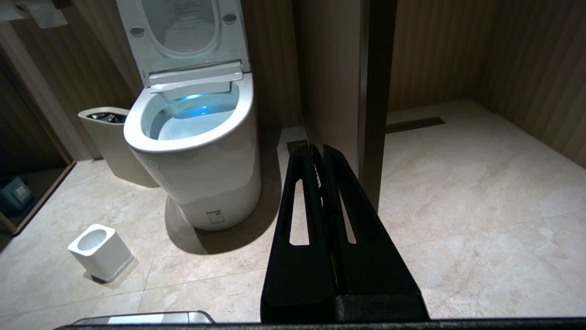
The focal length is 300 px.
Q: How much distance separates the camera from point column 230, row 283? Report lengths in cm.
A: 85.1 cm.
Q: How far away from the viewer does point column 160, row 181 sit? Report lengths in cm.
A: 82.5 cm.
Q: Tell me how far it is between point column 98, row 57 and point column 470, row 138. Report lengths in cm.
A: 158.4 cm.
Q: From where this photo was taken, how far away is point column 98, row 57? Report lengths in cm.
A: 121.2 cm.
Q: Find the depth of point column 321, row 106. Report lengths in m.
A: 1.001 m.
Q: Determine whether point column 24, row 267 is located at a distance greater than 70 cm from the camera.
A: Yes.
